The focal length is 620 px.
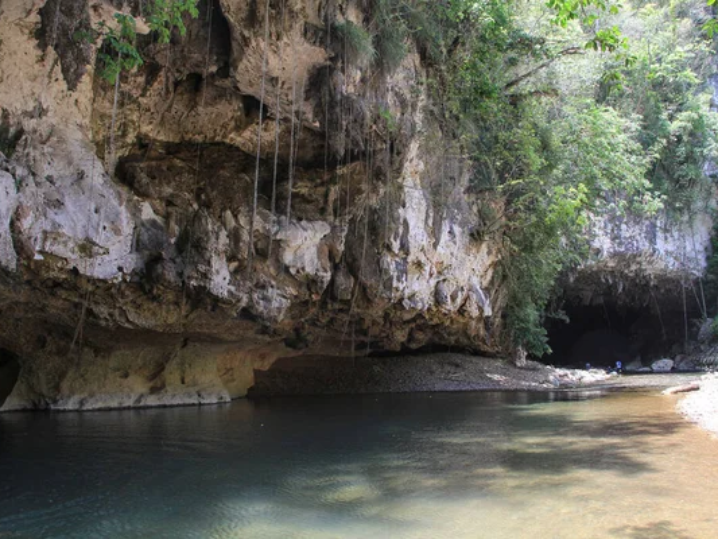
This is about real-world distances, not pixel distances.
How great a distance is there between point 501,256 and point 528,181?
353 cm

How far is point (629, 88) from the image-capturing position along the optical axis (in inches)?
1122

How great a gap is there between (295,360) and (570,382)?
1097 cm

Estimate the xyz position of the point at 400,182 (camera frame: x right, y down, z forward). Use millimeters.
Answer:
(1077, -2239, 15900)

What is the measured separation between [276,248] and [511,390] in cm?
1074

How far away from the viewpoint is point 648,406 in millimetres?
14884

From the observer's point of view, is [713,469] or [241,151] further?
[241,151]

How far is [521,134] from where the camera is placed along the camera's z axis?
58.6 ft

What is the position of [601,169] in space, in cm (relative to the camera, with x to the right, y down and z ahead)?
(827, -342, 2102)

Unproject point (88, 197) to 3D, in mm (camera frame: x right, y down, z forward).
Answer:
(-4803, -1279, 10980)

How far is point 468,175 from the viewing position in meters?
19.0

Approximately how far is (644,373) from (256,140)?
23922mm

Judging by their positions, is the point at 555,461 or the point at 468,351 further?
the point at 468,351

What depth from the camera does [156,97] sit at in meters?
11.8

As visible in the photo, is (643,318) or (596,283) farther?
(643,318)

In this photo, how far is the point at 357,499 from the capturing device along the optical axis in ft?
21.7

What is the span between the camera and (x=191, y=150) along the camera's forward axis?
13.2 metres

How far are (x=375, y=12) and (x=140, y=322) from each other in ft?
27.3

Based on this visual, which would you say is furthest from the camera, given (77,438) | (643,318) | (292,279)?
(643,318)

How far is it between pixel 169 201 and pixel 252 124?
93.7 inches

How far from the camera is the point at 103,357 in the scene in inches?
567

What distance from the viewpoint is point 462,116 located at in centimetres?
1758

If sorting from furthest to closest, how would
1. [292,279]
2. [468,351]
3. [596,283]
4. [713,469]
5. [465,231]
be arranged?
1. [596,283]
2. [468,351]
3. [465,231]
4. [292,279]
5. [713,469]
